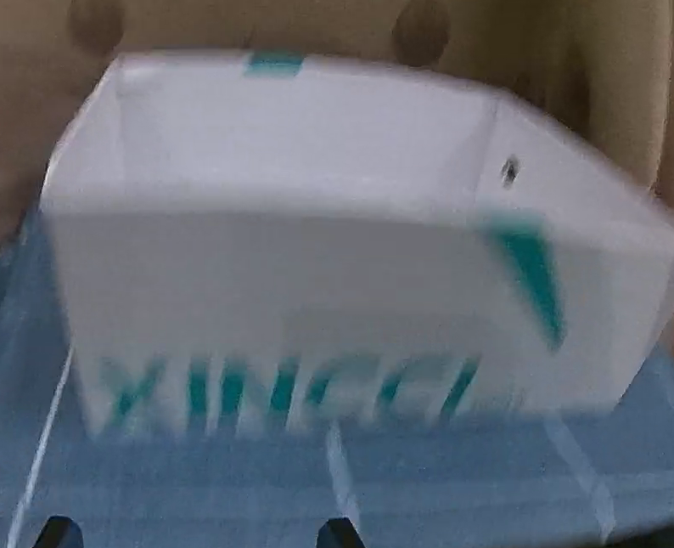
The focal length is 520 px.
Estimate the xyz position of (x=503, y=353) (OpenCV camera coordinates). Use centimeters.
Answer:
(7.6, 3.2, 22.6)

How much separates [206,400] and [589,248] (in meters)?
0.171

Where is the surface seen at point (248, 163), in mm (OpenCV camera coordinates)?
(-63, -84, 383)

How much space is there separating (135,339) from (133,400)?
34 mm

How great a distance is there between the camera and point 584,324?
0.226 metres

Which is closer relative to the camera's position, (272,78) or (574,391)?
(574,391)

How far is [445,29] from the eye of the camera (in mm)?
462

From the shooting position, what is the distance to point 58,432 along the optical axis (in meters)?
0.198

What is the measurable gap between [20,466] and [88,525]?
0.153 ft

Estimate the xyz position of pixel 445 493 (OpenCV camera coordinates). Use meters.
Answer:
(0.050, 0.090, 0.207)

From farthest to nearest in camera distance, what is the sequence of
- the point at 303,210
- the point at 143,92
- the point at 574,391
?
the point at 143,92, the point at 574,391, the point at 303,210

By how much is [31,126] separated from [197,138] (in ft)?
0.715

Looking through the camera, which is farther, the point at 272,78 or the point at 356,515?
the point at 272,78

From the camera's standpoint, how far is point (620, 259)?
0.205 meters

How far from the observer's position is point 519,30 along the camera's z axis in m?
0.475

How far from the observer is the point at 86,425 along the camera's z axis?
0.205m

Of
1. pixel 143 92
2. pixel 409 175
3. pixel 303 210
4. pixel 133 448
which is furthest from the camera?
pixel 409 175

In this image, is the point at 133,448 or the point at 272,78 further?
the point at 272,78

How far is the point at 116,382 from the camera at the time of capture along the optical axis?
0.619 feet

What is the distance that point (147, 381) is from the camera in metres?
0.192

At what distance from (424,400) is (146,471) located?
12.8 cm

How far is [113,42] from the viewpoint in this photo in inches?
16.93

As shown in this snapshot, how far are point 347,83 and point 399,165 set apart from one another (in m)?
0.079
